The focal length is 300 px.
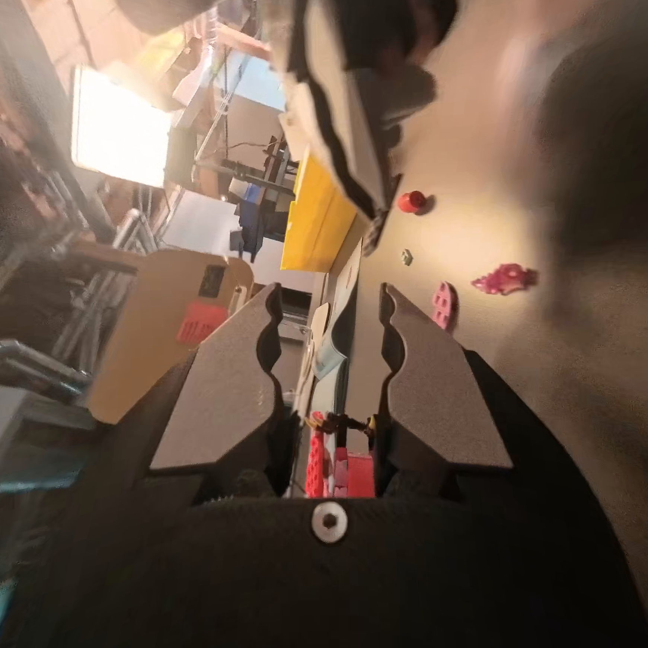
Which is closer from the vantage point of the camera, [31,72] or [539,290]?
[539,290]

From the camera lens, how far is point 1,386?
236.1cm

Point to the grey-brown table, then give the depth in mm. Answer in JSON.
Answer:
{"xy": [556, 386], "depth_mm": 101}

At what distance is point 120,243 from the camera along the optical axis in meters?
3.30

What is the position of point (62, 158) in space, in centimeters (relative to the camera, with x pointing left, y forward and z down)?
(203.7, 239.2, -130.4)

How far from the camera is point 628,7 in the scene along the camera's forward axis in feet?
0.35

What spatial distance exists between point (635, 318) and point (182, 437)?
0.410ft

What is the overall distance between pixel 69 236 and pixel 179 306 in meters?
2.96

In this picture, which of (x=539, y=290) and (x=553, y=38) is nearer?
(x=539, y=290)

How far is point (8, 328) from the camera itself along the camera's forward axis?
9.362ft

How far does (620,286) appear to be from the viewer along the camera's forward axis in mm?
89

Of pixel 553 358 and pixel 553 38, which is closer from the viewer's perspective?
pixel 553 358

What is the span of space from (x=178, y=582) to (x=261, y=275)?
16.585 feet

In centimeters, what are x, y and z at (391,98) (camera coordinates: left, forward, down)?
(-3.5, 15.0, -11.6)

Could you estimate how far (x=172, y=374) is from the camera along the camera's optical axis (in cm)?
8.6

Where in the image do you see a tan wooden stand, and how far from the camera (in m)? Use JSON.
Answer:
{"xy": [162, 331], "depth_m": 0.572}

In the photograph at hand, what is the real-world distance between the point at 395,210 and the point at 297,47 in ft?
0.57

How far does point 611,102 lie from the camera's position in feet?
0.34

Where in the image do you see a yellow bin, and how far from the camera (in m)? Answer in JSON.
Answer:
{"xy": [316, 216], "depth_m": 0.502}

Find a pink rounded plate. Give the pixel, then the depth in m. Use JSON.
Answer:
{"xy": [444, 305], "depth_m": 0.173}
